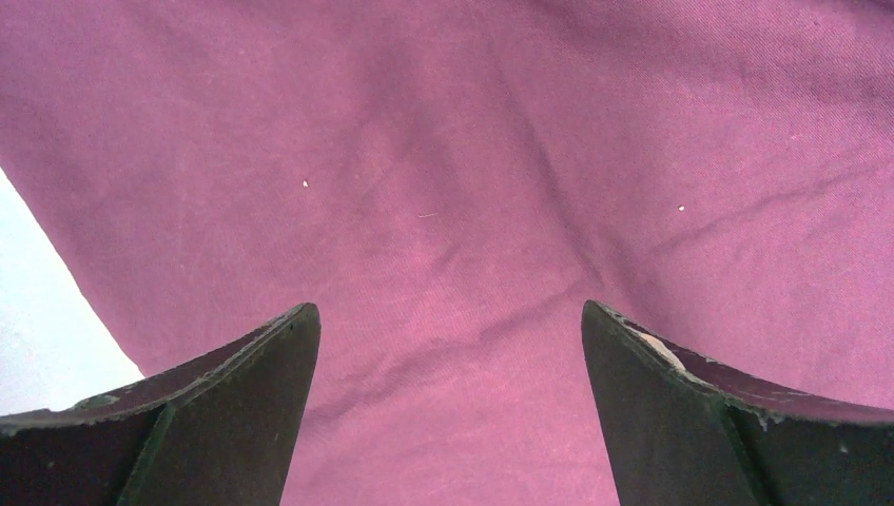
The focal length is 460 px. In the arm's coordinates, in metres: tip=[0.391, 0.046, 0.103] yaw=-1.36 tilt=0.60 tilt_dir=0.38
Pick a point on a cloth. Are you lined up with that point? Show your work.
Cloth: at (442, 166)
Going straight down, the gripper lands at: (468, 241)
Gap right in the picture ≈ -0.013 m
Gap up in the picture ≈ 0.038 m
Picture right, in the arm's axes = (cos(yaw), sin(yaw)) = (cos(-1.36), sin(-1.36)) = (0.209, -0.978)
Picture up, in the arm's axes = (-sin(yaw), cos(yaw)) = (0.978, 0.209)
Move = gap right × picture right + gap up × picture up = -0.013 × (0.209, -0.978) + 0.038 × (0.978, 0.209) = (0.034, 0.021) m
Goal = tip + move = (0.391, 0.046) + (0.034, 0.021) = (0.425, 0.067) m
Length of the move = √(0.034² + 0.021²) = 0.040 m
Lined up (within 0.02 m)? 0.040 ≥ 0.02, so no
